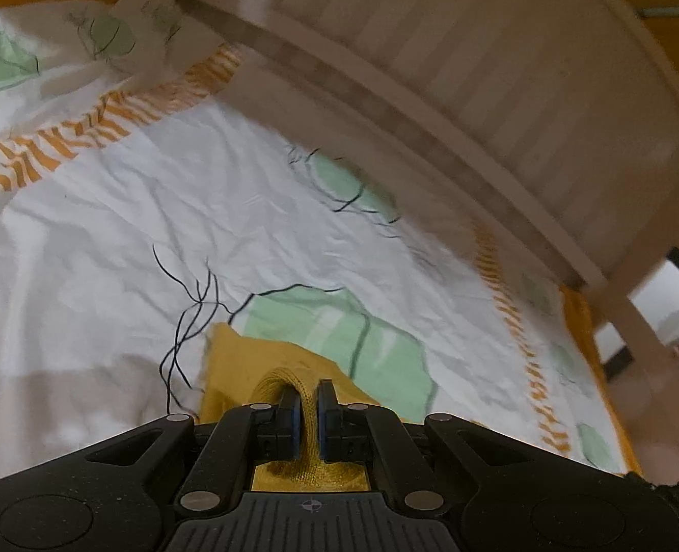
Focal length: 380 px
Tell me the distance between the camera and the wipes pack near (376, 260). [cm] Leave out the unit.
Not in the image.
For this image, determine the depth of the spot at (524, 484). [cm] Leave out the unit.
6
Give the pixel coordinates of the bed sheet.
(86, 247)
Find which of the spot at (253, 364) and the spot at (64, 121) lies farther from the camera.
spot at (64, 121)
